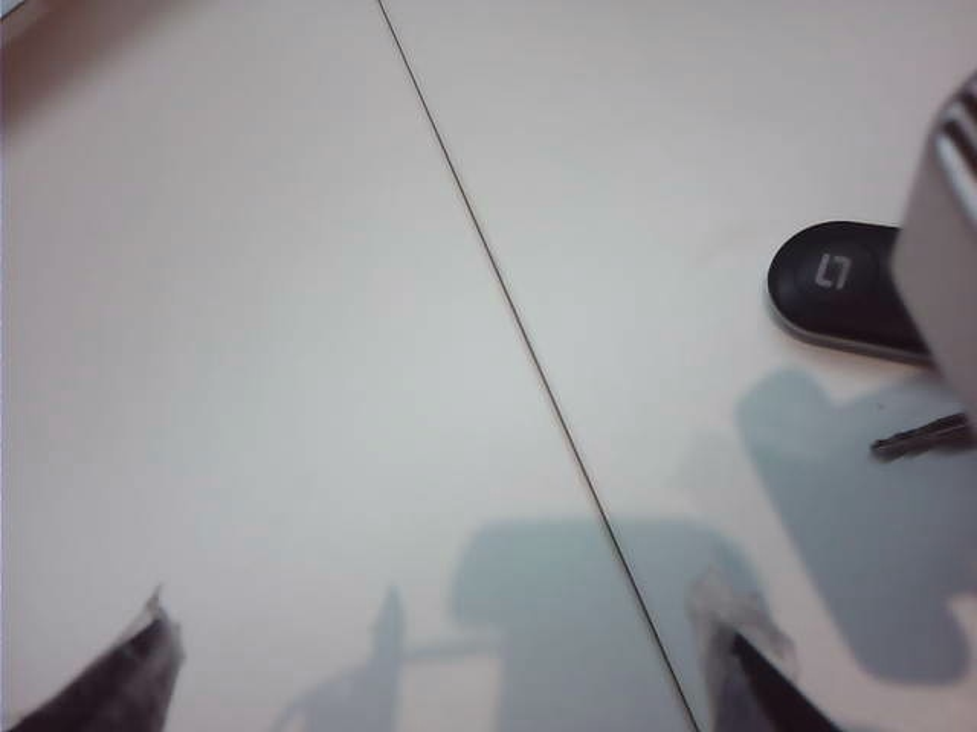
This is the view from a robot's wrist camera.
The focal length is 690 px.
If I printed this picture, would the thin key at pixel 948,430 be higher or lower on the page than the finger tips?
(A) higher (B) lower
(A)
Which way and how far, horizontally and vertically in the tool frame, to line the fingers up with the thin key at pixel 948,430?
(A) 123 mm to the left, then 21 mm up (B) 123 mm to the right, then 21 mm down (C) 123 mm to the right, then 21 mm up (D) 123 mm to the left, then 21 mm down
(B)
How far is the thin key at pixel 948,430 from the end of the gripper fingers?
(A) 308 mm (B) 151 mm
(B)
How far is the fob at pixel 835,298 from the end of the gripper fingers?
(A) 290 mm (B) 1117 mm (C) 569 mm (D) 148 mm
(D)
